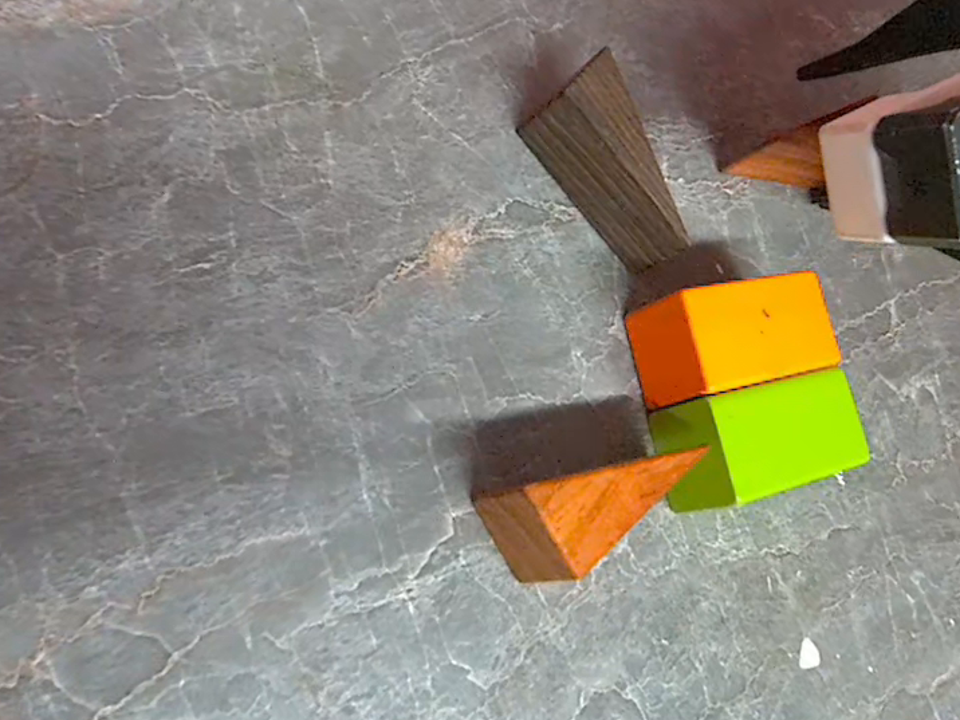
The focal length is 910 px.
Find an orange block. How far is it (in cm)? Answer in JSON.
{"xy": [731, 334], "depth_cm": 27.3}
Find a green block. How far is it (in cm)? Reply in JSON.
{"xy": [785, 429], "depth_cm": 27.3}
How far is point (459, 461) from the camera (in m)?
0.25
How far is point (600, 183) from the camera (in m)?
0.28
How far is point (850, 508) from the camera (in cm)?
31.7
